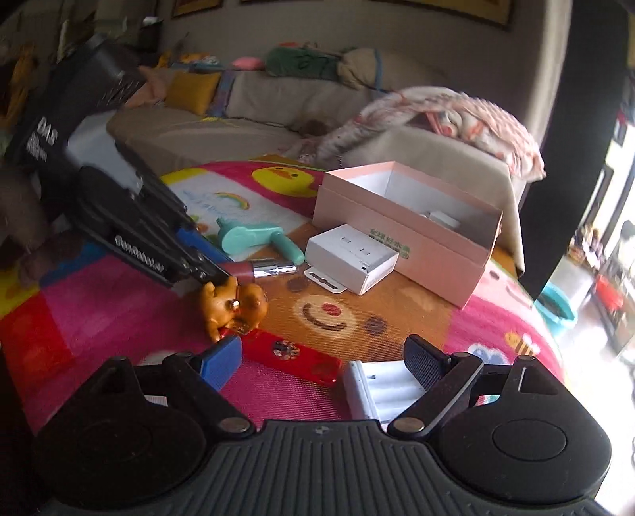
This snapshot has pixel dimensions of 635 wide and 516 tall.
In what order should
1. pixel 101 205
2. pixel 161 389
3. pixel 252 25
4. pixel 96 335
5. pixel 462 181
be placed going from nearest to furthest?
pixel 161 389
pixel 101 205
pixel 96 335
pixel 462 181
pixel 252 25

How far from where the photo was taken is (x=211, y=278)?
19.0 centimetres

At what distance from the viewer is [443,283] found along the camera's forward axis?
27.4cm

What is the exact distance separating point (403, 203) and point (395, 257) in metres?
0.21

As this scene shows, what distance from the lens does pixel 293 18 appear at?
1.20 metres

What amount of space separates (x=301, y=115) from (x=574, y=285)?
235.8 cm

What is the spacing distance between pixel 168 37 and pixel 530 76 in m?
2.59

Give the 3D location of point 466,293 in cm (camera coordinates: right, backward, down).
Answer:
(14.1, -26.2, 2.4)

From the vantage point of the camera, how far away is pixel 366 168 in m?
0.39

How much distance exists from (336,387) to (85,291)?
209mm

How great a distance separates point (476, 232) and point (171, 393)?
0.44m

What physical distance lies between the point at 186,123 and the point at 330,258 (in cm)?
119.6

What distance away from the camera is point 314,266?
27.6cm

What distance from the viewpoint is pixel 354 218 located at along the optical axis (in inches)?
12.26

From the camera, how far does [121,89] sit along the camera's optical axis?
0.13 metres

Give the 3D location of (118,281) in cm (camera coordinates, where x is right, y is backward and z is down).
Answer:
(-16.8, -20.4, 1.1)

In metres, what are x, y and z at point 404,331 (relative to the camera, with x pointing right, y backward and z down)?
(0.068, -0.232, 0.052)

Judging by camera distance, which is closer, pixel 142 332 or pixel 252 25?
pixel 142 332

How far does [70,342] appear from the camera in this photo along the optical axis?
0.477 feet

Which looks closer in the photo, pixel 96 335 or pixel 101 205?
pixel 101 205

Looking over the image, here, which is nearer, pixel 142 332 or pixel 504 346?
pixel 142 332

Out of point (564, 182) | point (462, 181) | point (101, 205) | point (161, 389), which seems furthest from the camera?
point (564, 182)

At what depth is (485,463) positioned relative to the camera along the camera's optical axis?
4.0cm
